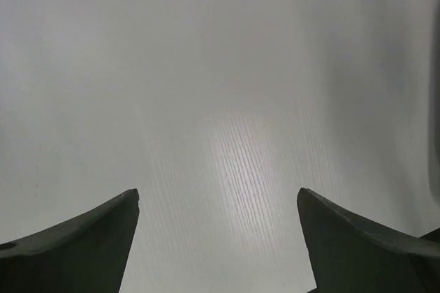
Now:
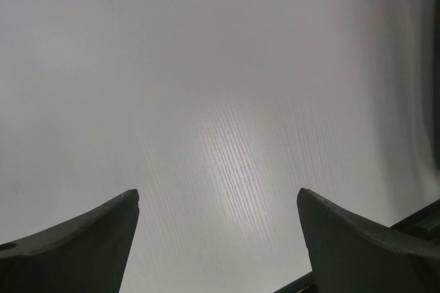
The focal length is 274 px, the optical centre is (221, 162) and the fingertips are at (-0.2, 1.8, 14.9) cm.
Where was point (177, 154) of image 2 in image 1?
[188, 164]
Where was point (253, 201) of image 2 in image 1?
[261, 215]
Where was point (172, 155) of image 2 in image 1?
[184, 165]
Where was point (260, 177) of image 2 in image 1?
[268, 192]
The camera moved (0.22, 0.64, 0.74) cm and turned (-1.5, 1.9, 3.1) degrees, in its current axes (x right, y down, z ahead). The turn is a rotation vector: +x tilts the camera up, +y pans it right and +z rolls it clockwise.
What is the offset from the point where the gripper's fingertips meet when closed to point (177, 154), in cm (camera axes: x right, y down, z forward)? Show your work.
In image 1: (188, 164)
Lens distortion: small
With the camera's turn undone = (188, 164) rotated by (1.5, -1.9, -3.1) degrees = (179, 159)
Shift in y = 159 - 154 = 5 px, too small to triangulate
Depth by eye ≈ 29.5 cm
Right of the camera = (x - centre x) · depth / focal length = (177 - 221) · 29.5 / 274 = -4.7 cm
Down from the camera = (y - centre y) · depth / focal length = (154 - 162) · 29.5 / 274 = -0.9 cm
From the fingertips = (right, down, depth) - fingertips = (-4.7, -0.9, 29.5) - (-0.2, 1.8, 14.9) = (-4.5, -2.7, 14.6) cm
Between the fingers? no
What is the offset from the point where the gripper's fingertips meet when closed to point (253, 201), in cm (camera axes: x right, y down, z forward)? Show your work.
In image 1: (261, 215)
Lens distortion: small
With the camera's turn undone = (261, 215) rotated by (1.5, -1.9, -3.1) degrees = (254, 205)
Shift in y = 205 - 201 = 4 px, too small to triangulate
Depth by eye ≈ 33.1 cm
Right of the camera = (x - centre x) · depth / focal length = (253 - 221) · 33.1 / 274 = 3.9 cm
Down from the camera = (y - centre y) · depth / focal length = (201 - 162) · 33.1 / 274 = 4.7 cm
From the fingertips = (right, down, depth) - fingertips = (3.9, 4.7, 33.1) - (-0.2, 1.8, 14.9) = (4.1, 2.9, 18.2) cm
Between the fingers? no
